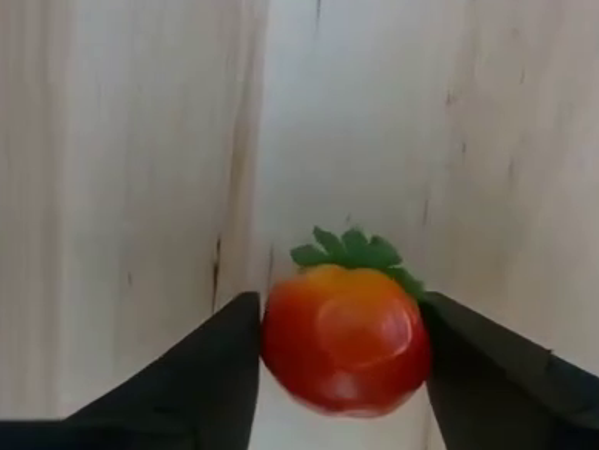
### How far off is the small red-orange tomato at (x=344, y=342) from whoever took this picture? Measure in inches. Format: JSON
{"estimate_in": 3.4}

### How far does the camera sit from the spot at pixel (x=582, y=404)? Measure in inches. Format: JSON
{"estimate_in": 2.4}

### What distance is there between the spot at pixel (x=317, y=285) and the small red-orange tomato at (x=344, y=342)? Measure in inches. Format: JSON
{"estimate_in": 0.5}

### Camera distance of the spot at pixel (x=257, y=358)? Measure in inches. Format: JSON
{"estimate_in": 3.7}

